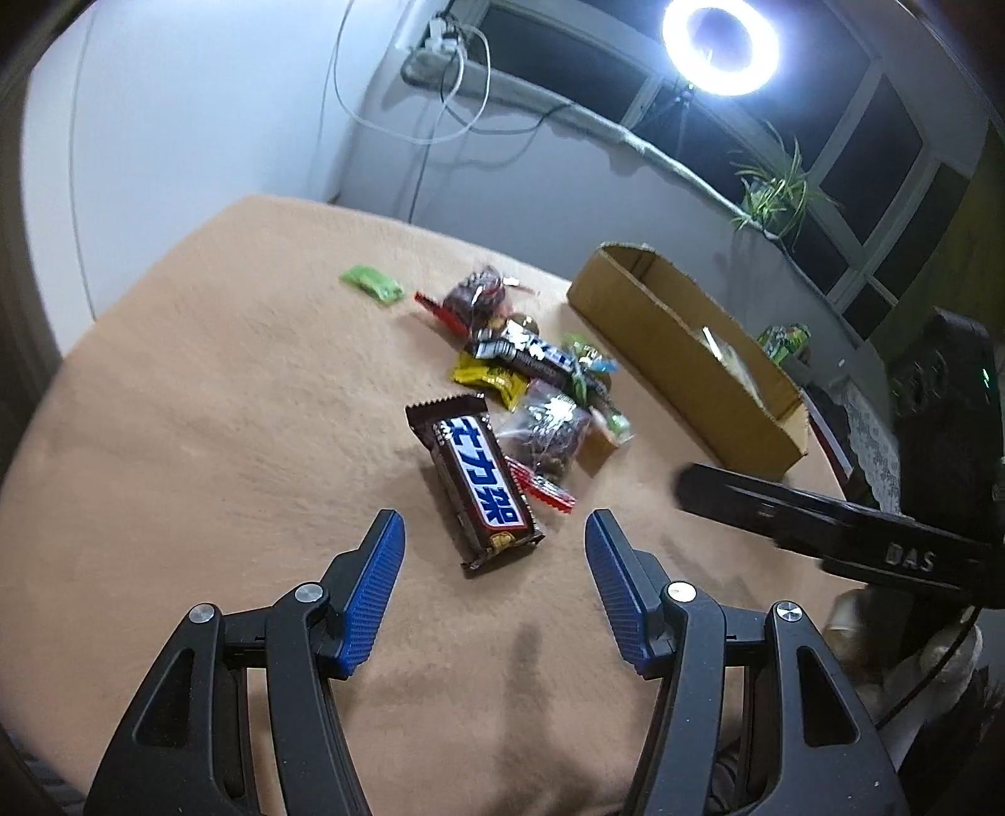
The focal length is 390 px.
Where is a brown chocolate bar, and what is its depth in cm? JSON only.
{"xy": [477, 476], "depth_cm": 15.6}
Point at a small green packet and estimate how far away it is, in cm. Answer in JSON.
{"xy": [371, 282], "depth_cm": 24.4}
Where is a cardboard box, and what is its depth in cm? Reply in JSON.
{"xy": [684, 351], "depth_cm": 27.6}
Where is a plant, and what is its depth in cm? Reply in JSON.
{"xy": [779, 187], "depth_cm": 55.6}
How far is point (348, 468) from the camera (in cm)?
15.9
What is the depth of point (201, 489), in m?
0.122
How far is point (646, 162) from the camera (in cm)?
59.0
